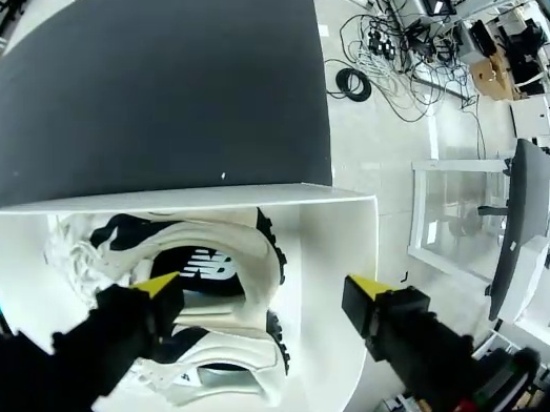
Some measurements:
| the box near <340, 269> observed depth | 15.6cm. |
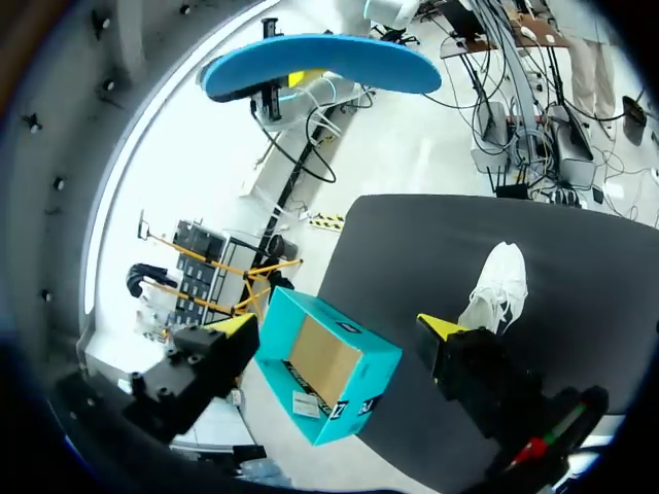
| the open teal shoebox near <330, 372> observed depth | 57.1cm. |
